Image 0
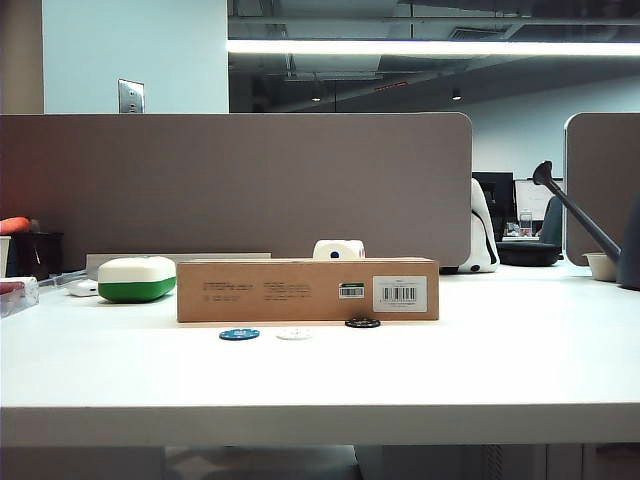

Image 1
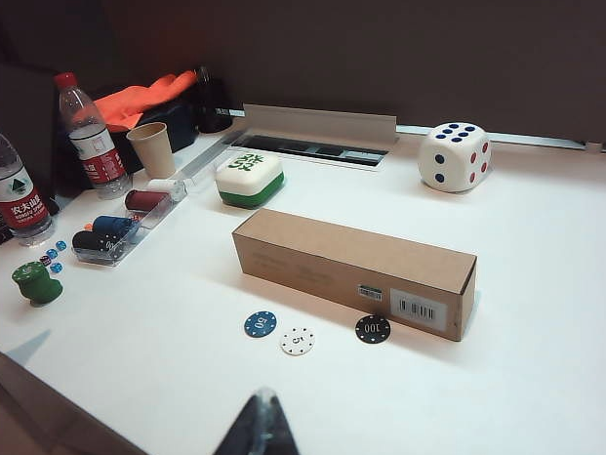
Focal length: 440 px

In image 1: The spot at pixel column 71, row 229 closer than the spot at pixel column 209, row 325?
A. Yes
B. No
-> B
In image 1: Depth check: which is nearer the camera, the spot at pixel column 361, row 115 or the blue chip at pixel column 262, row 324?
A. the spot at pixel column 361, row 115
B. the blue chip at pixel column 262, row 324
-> B
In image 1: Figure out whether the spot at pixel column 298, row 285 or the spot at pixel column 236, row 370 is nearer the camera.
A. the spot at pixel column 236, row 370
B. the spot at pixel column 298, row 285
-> A
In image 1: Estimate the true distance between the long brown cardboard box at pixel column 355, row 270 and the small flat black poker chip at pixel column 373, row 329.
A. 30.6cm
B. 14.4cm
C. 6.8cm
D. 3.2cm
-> C
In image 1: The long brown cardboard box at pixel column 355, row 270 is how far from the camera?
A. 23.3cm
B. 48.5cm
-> B
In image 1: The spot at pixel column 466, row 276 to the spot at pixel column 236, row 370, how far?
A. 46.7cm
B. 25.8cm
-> B
